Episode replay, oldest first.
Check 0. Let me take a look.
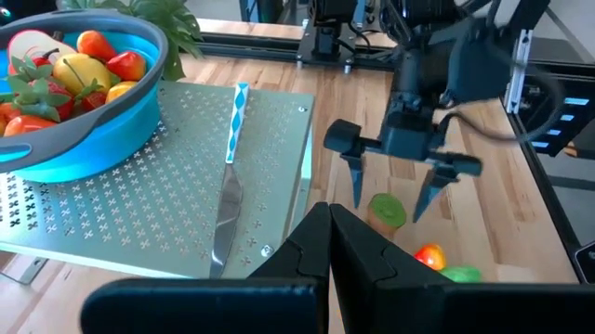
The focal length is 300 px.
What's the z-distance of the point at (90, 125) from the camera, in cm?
19.7 centimetres.
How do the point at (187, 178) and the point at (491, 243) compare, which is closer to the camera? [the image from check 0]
The point at (187, 178).
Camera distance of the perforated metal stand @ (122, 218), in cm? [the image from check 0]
24.1 centimetres.
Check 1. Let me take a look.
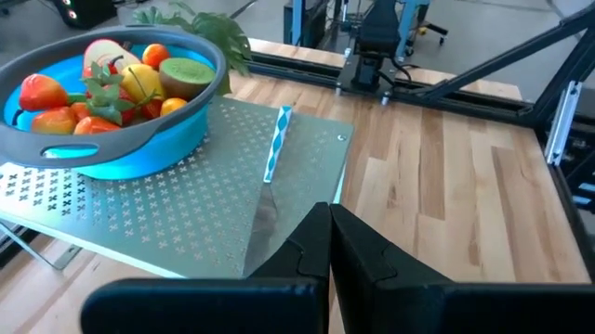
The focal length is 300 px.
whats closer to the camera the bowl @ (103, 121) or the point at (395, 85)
The bowl @ (103, 121).
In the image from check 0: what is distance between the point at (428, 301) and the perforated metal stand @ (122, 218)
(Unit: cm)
25.8 centimetres.
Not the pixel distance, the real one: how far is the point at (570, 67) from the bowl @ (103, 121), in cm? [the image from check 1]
70.9 centimetres.
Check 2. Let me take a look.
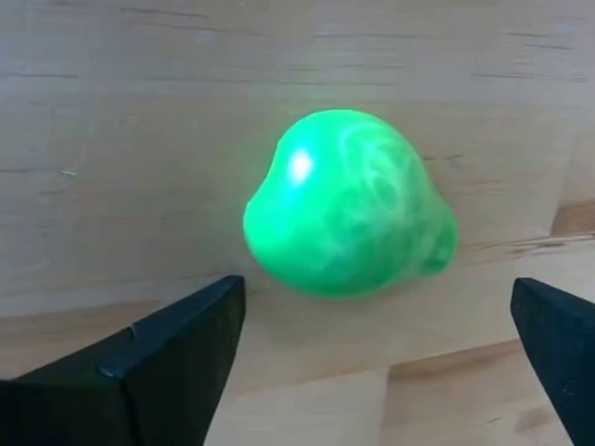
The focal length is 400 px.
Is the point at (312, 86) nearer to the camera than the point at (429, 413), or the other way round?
The point at (312, 86).
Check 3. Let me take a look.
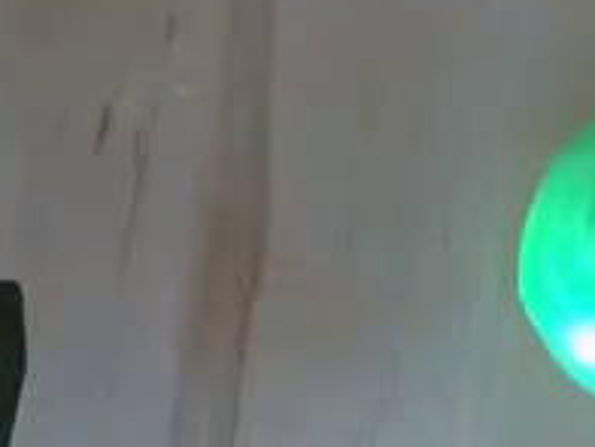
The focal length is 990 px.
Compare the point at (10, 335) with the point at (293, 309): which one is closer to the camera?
The point at (10, 335).
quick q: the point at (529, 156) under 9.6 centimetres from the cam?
No.
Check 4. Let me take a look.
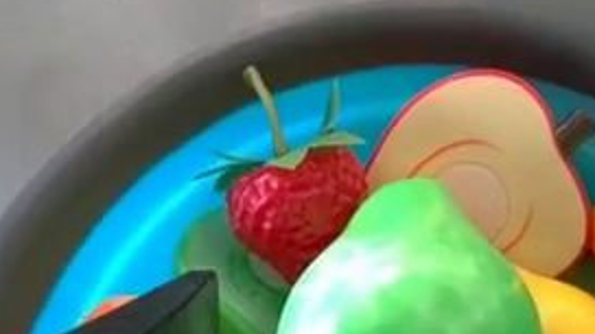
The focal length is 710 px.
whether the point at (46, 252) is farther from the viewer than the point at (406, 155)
No.
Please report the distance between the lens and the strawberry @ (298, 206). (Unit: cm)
15.1 centimetres.
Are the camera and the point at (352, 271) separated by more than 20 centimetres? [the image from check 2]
No.
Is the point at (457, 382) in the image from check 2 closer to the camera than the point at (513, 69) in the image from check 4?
Yes.
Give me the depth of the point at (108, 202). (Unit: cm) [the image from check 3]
14.4 centimetres.
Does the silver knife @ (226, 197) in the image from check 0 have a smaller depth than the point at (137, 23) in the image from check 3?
No.
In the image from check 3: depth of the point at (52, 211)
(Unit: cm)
14.5 centimetres.
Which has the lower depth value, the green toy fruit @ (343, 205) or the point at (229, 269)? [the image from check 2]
The green toy fruit @ (343, 205).
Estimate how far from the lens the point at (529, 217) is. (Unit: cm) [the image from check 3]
13.0 centimetres.
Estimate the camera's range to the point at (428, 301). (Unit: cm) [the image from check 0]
3.9 centimetres.
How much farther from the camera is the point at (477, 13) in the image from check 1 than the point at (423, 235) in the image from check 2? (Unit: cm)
329.0 centimetres.
